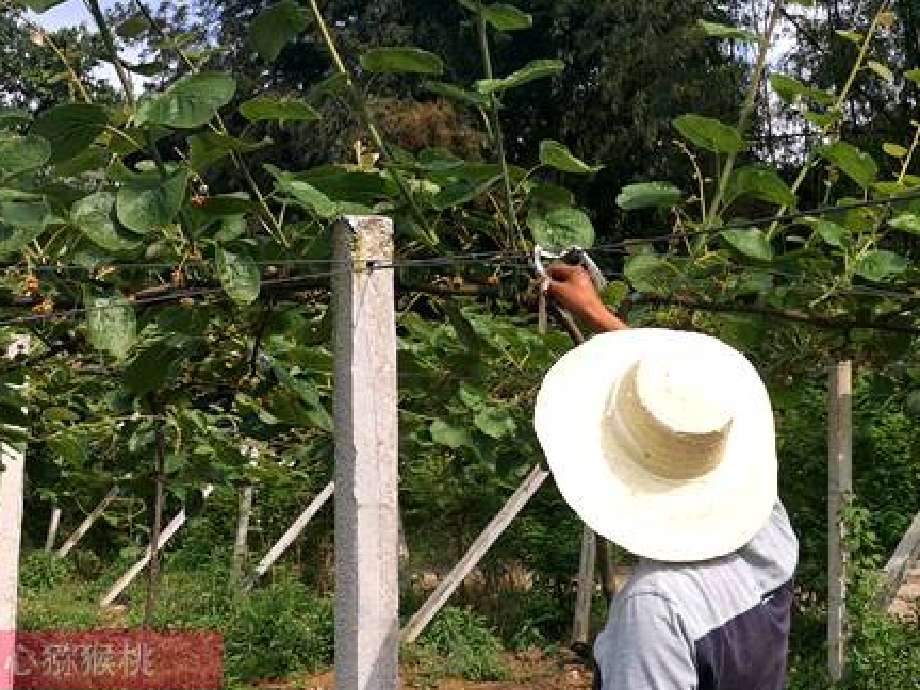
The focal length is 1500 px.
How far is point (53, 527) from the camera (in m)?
12.148
